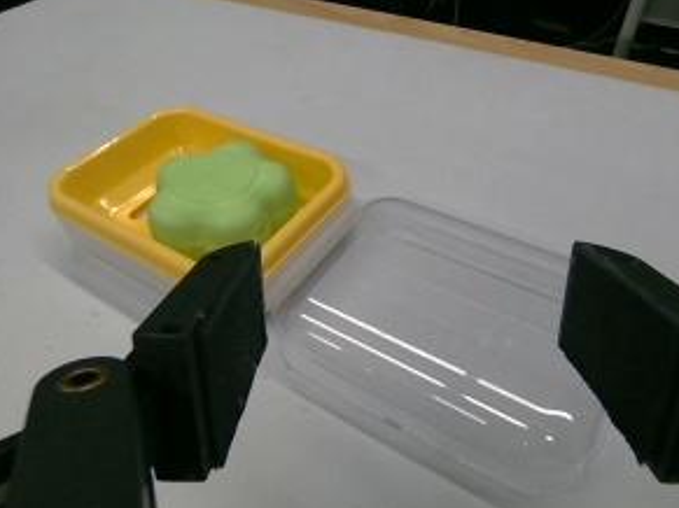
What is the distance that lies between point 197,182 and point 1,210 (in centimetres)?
15.0

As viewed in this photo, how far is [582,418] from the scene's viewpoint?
0.594 feet

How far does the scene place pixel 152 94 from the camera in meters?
0.38

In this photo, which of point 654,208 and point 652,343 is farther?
point 654,208

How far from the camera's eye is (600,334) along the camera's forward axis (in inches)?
3.36

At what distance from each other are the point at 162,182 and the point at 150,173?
0.07 metres

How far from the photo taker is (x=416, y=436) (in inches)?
7.19

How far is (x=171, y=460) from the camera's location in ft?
0.24

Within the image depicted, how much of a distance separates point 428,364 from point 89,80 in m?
0.35

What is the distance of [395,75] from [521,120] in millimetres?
102

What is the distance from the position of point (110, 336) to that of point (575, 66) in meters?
0.38

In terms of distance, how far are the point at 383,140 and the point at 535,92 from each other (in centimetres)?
11.9

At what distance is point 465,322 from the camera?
214 millimetres

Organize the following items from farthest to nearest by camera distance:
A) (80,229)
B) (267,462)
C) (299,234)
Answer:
(80,229), (299,234), (267,462)

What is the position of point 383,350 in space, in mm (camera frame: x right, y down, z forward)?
(19, 40, 208)

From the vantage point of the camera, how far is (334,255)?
0.808ft

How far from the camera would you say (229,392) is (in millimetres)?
80

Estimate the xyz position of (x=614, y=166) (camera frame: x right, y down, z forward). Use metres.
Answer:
(0.157, -0.050, 0.280)

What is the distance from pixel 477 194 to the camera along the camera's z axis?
0.893 ft

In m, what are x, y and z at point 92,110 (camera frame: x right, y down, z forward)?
(-0.174, -0.102, 0.369)

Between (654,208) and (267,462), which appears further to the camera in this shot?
(654,208)

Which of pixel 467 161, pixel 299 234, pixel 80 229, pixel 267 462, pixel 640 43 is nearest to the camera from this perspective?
pixel 267 462

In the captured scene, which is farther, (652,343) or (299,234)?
(299,234)
